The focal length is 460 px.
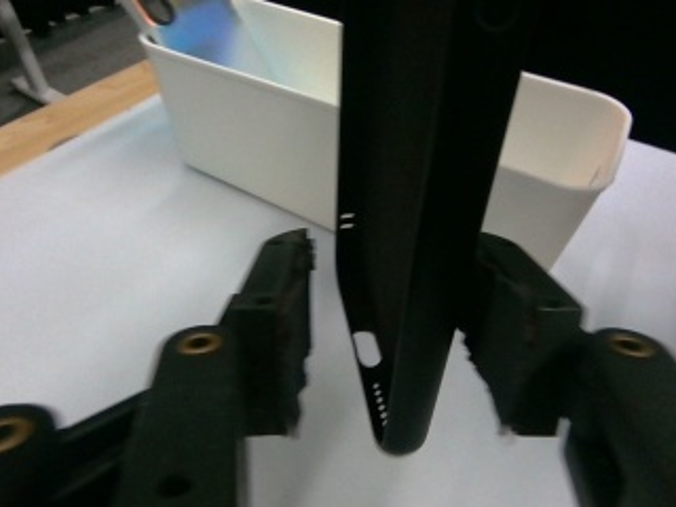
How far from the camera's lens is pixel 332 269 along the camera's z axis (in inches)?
10.99

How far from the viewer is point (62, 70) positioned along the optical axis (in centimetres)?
170.5

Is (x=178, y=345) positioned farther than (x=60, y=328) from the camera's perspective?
No

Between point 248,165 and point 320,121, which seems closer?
point 320,121

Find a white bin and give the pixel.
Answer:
(256,136)

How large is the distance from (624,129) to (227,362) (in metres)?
0.237

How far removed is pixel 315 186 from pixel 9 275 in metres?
0.186

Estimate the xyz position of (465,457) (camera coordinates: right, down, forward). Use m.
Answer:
(0.058, 0.092, 0.206)

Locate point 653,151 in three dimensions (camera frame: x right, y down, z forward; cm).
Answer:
(26.9, -8.7, 38.4)

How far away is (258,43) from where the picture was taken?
0.340 meters

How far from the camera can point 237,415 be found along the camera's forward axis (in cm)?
6.0

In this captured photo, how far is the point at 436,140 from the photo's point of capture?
58 millimetres

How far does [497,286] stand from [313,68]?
0.284 metres

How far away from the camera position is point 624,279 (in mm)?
283

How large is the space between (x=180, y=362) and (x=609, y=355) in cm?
6.4

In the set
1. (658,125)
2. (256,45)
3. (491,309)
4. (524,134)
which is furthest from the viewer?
(658,125)

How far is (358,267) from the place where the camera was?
156 millimetres

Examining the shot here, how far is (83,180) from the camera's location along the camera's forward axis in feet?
1.075
